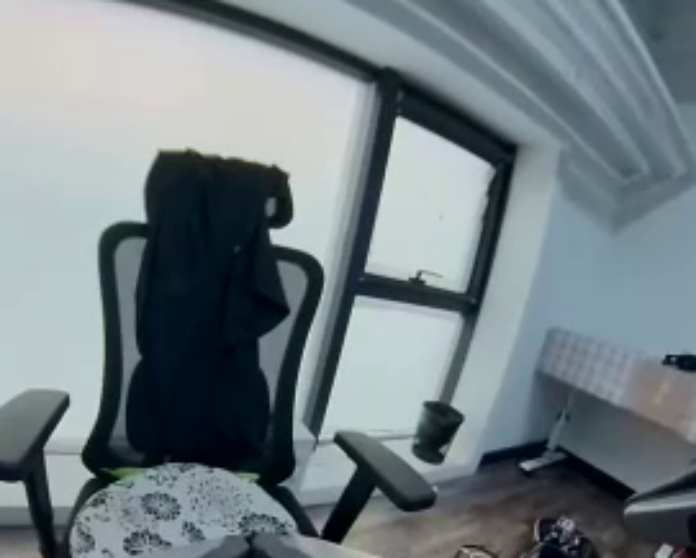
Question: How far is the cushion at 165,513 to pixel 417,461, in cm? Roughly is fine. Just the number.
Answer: 154

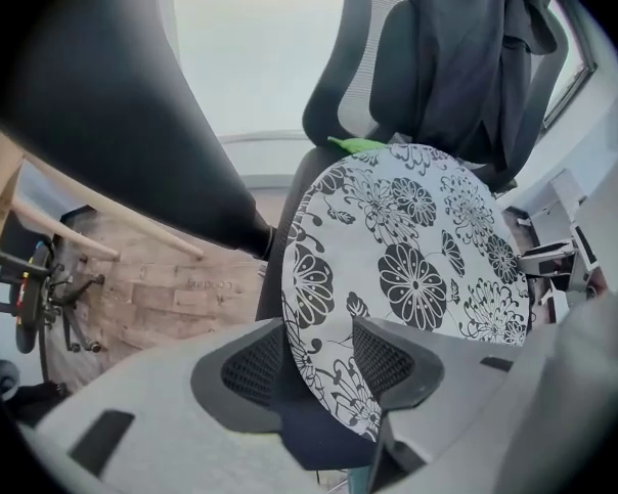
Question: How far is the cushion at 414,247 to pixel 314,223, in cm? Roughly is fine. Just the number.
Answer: 12

